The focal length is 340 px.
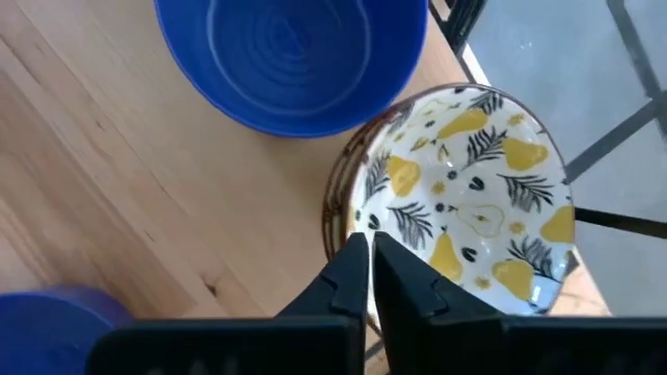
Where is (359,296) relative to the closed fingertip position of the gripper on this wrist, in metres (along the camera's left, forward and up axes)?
(0.007, -0.044, -0.002)

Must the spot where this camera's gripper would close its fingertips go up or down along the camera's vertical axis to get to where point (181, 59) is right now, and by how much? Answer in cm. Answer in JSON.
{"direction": "up", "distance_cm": 7.4}

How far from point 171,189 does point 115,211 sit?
66 millimetres

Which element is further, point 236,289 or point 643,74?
point 643,74

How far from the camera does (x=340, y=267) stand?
7.8cm

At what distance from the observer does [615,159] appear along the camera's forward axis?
1.299 metres

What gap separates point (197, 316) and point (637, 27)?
69.18 inches

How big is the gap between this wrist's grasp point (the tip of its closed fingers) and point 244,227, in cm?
11.9

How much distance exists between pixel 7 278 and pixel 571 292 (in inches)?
16.40

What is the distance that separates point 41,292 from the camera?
7.27 inches

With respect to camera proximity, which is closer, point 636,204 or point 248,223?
point 248,223

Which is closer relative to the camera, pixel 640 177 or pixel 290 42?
pixel 290 42

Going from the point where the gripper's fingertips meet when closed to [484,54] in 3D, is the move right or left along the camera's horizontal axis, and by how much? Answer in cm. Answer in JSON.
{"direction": "right", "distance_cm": 48.0}

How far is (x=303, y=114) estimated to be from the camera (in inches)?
7.54

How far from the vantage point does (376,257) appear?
88 mm

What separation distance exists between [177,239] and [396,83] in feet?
0.600

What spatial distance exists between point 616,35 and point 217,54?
162.1 centimetres

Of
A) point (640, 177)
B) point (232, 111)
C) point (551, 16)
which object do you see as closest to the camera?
point (232, 111)

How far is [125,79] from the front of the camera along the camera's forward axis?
18.6cm

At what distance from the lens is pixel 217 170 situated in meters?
0.201

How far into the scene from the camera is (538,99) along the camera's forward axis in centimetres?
119.7

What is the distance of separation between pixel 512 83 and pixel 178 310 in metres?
1.256

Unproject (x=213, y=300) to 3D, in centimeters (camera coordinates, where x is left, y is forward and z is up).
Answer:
(9.3, 24.8, -8.3)

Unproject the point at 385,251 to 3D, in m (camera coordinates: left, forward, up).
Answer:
(-0.012, 0.087, -0.016)

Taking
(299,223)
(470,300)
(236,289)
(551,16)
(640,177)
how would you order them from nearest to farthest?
(470,300), (299,223), (236,289), (551,16), (640,177)

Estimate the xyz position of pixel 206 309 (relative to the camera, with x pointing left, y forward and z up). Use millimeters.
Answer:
(98, 247, -89)

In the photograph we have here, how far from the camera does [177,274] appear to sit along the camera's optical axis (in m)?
0.241
